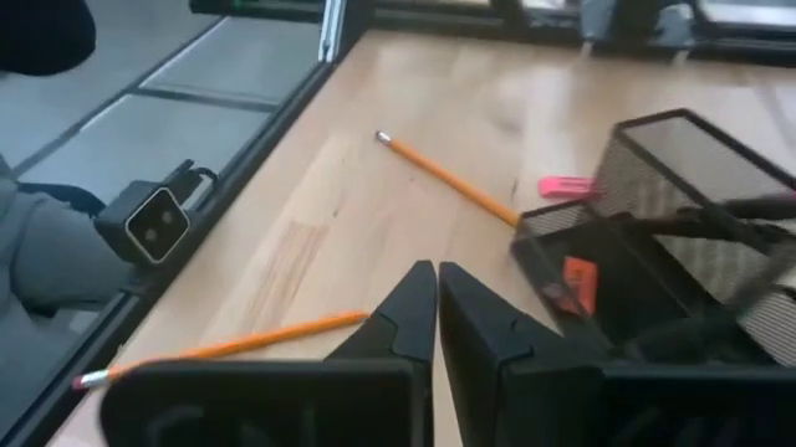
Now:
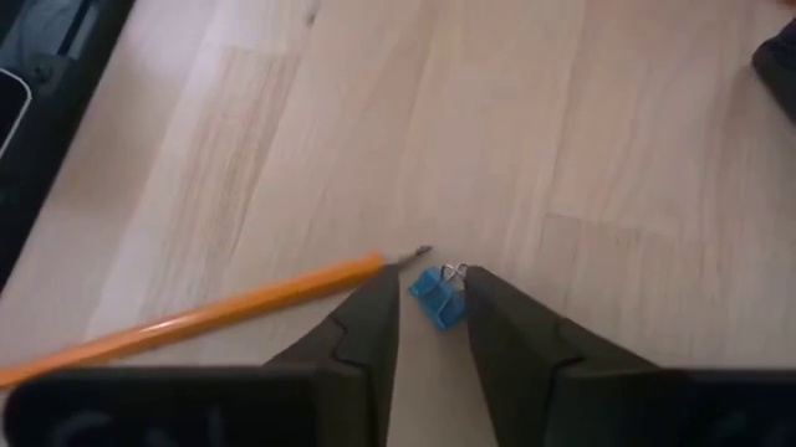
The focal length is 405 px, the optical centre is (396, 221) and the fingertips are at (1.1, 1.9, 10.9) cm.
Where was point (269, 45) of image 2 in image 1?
[313, 222]
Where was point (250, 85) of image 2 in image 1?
[302, 238]
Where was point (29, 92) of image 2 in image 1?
[188, 226]
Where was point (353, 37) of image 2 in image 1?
[355, 224]
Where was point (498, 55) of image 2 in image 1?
[417, 239]
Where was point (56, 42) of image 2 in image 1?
[197, 207]
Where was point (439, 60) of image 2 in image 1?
[392, 239]
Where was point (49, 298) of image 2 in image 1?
[174, 328]
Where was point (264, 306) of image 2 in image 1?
[305, 330]
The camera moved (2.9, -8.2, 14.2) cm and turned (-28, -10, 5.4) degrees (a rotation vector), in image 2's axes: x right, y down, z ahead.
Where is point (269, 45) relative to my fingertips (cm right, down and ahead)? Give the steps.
In image 1: (313, 222)
Lens distortion: small
Without the rotation = (313, 222) rotated by (28, 10, -5.4) degrees = (371, 15)
Shift in x = 371 - 269 = 102 px
Pixels from centre = 371 - 396 = -25 px
Depth = (focal length * move right - pixels from centre * move ahead) / shift = (405 * 2.9 - (-25) * 14.2) / 102 = (1174.5 - (-355)) / 102 = 1529.5 / 102 = 15.0 cm
Right of the camera = (x - centre x) * depth / focal length = (269 - 396) * 15.0 / 405 = -4.7 cm
Down from the camera = (y - centre y) * depth / focal length = (45 - 221) * 15.0 / 405 = -6.5 cm
Offset = (right, down, depth) - fingertips = (-4.7, -6.5, 15.0) - (1.1, 1.9, 10.9) = (-5.8, -8.4, 4.1) cm
Is that point where the fingertips would close? no
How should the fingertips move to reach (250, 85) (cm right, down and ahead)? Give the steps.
In image 1: (302, 238)
Lens distortion: small
Without the rotation = (302, 238) rotated by (28, 10, -5.4) degrees = (362, 36)
Shift in x = 362 - 250 = 112 px
Pixels from centre = 362 - 396 = -34 px
Depth = (focal length * move right - pixels from centre * move ahead) / shift = (405 * 2.9 - (-34) * 14.2) / 112 = (1174.5 - (-482.8)) / 112 = 1657.3 / 112 = 14.8 cm
Right of the camera = (x - centre x) * depth / focal length = (250 - 396) * 14.8 / 405 = -5.3 cm
Down from the camera = (y - centre y) * depth / focal length = (85 - 221) * 14.8 / 405 = -5.0 cm
Offset = (right, down, depth) - fingertips = (-5.3, -5.0, 14.8) - (1.1, 1.9, 10.9) = (-6.4, -6.9, 3.9) cm
Is that point where the fingertips would close? no
